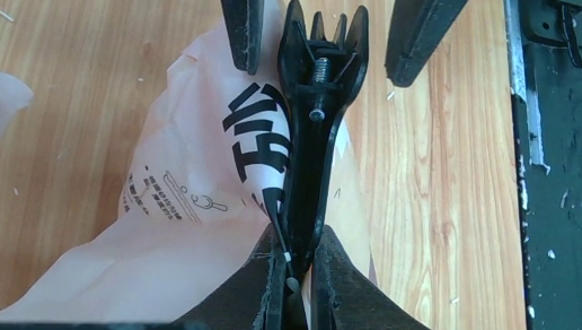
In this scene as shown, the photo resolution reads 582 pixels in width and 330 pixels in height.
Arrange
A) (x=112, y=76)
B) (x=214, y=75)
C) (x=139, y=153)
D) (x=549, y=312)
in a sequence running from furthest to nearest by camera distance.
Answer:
(x=549, y=312) → (x=112, y=76) → (x=139, y=153) → (x=214, y=75)

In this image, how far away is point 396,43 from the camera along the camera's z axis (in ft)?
0.417

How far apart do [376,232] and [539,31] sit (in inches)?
8.49

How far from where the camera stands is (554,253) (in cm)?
32.9

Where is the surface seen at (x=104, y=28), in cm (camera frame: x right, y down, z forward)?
(-11.3, -8.2, 29.8)

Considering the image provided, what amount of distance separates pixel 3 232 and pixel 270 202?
0.199m

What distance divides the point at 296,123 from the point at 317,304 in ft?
0.158

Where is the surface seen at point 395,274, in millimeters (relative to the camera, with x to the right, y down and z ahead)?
(65, 68, 299)

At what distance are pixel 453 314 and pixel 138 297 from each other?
219 millimetres

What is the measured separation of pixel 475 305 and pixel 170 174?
0.747 feet

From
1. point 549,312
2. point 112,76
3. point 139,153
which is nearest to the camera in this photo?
point 139,153

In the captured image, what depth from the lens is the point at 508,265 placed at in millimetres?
320

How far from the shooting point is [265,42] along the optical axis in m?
0.139

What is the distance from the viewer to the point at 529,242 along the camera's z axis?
32.8cm

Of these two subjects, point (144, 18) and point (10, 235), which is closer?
point (10, 235)

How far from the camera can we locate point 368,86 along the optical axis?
333 millimetres

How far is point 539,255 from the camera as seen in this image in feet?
1.071

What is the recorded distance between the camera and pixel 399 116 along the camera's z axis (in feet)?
1.090

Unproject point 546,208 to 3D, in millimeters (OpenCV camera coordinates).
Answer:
(181, 31, 339)

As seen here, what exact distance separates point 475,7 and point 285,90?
0.995 feet

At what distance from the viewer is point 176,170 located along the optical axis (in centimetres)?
16.6

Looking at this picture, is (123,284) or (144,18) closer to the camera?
(123,284)

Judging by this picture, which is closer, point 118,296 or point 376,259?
point 118,296
